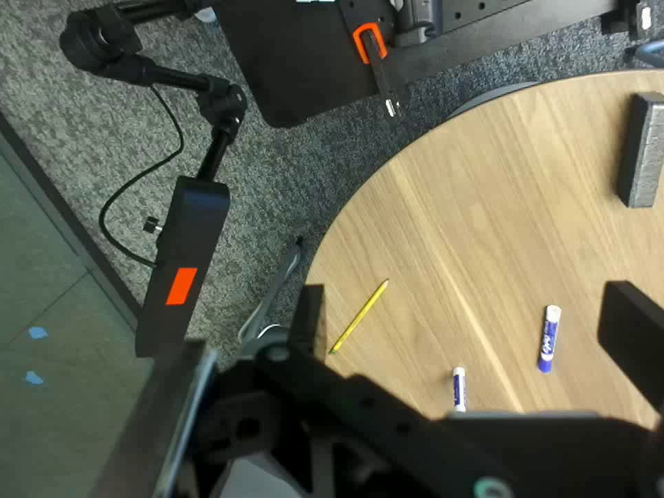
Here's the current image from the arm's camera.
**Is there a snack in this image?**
no

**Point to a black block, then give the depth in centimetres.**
(647, 153), 56.9 centimeters

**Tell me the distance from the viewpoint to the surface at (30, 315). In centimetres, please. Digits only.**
189.9

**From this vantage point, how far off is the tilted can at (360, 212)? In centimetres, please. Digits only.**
not in view

